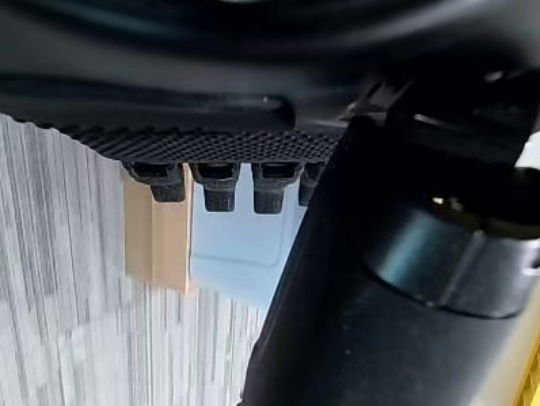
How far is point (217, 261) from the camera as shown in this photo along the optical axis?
85.4 cm

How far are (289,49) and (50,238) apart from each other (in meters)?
0.809

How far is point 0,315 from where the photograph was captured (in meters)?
0.672

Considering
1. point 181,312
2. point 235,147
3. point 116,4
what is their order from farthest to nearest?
point 181,312
point 235,147
point 116,4

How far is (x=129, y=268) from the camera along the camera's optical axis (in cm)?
95.5

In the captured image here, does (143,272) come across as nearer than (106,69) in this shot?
No

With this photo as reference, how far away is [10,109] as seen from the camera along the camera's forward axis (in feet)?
0.210

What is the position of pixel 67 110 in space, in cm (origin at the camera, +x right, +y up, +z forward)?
(-3.1, 1.4, 6.3)

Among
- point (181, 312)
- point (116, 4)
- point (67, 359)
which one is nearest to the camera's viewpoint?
point (116, 4)

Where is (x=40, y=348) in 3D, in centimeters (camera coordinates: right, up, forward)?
(-44.1, -27.9, 75.3)

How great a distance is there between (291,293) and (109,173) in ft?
2.839

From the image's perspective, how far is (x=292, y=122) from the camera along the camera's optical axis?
6.5cm

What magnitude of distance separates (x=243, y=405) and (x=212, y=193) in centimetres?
11.2

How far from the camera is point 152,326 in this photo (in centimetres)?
107.1

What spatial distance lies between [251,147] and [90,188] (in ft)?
2.611

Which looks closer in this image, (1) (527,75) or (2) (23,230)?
(1) (527,75)

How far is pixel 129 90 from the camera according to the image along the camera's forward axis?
0.059 meters

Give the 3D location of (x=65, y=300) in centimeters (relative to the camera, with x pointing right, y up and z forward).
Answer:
(-40.9, -19.7, 79.6)

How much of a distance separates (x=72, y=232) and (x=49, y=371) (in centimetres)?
28.2

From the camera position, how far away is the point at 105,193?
85.1cm

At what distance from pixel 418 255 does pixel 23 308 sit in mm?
825

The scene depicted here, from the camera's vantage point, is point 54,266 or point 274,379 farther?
point 54,266

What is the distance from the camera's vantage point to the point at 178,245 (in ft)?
2.911
